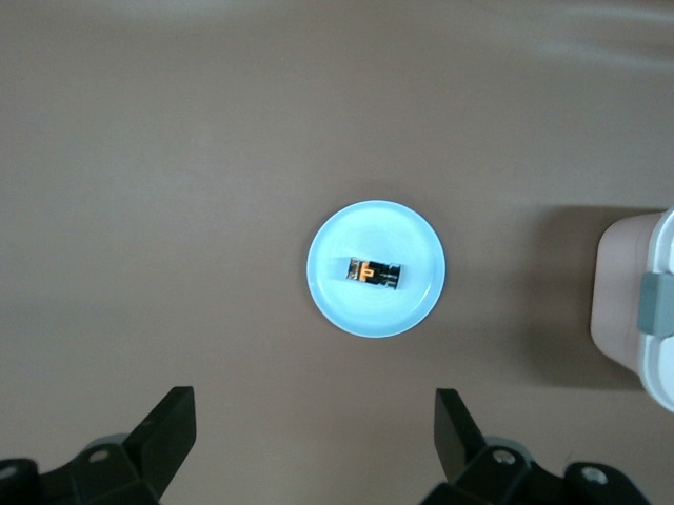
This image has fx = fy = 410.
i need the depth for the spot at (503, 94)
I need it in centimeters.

55.3cm

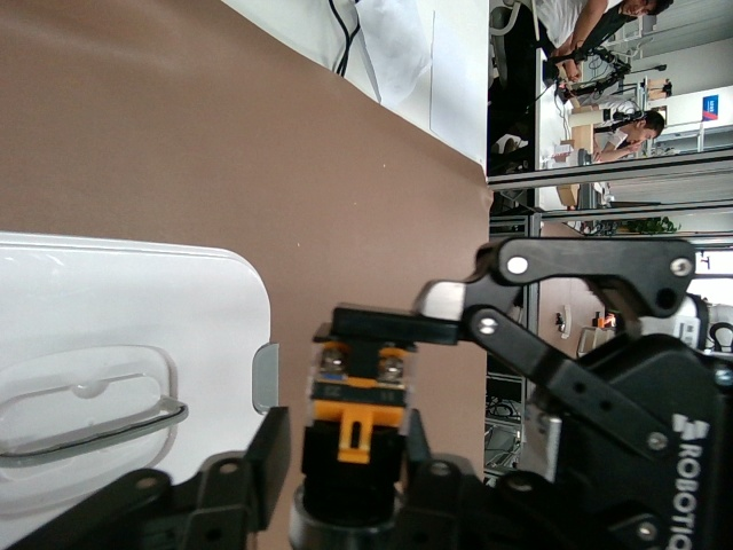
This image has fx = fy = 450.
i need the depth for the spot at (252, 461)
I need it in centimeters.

12.5cm

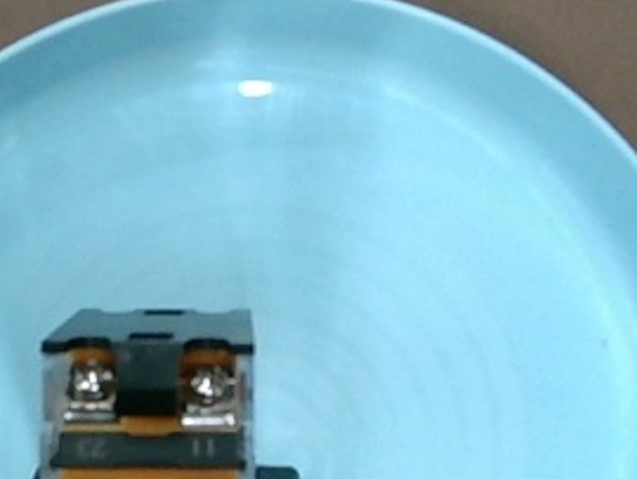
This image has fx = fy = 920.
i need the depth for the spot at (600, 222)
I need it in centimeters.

18.4cm

